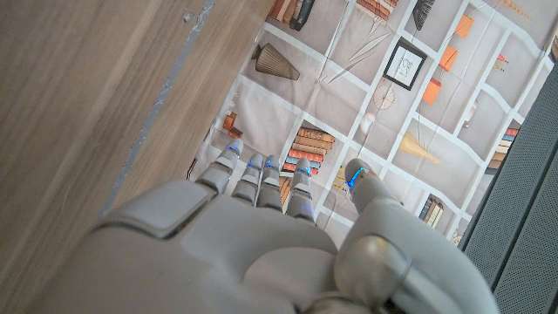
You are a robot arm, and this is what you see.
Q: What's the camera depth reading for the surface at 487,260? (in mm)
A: 1051 millimeters.
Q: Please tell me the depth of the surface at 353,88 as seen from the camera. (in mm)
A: 520 millimeters.
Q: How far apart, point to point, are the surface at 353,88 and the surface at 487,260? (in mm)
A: 1277 millimeters.
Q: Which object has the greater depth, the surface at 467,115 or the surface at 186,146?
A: The surface at 467,115.
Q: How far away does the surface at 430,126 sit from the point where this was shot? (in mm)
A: 554 millimeters.
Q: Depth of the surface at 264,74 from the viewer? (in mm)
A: 495 millimeters.
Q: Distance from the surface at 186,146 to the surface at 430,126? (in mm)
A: 649 millimeters.
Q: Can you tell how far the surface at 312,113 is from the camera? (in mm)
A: 512 millimeters.
